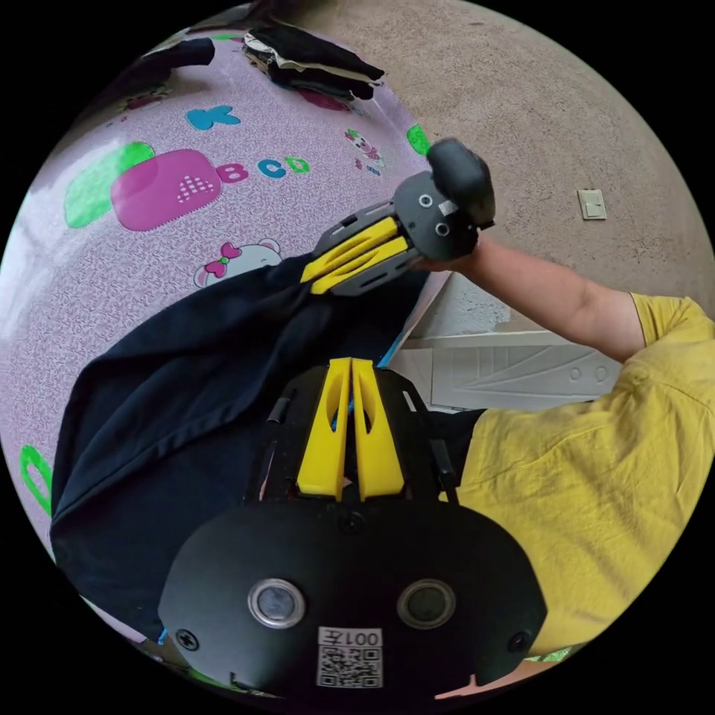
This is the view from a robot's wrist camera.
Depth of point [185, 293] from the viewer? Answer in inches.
7.6in
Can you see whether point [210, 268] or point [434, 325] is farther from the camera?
point [434, 325]
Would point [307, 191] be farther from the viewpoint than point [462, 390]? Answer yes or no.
no
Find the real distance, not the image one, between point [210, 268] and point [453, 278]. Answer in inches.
39.5in
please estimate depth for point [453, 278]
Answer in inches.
36.4in
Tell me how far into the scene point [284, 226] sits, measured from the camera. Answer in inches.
11.1in
